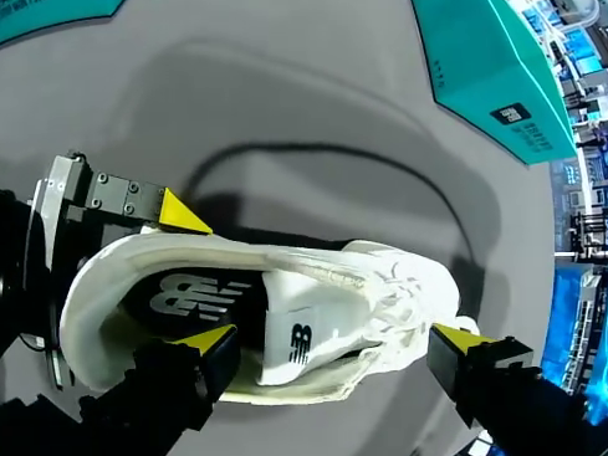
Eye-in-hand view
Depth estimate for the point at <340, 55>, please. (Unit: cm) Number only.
24.3
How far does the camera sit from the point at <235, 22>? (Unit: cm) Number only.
19.9
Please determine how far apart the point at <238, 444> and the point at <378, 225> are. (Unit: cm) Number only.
25.1
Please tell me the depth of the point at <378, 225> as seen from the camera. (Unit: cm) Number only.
24.5
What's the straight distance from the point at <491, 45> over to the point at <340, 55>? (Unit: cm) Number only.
18.9
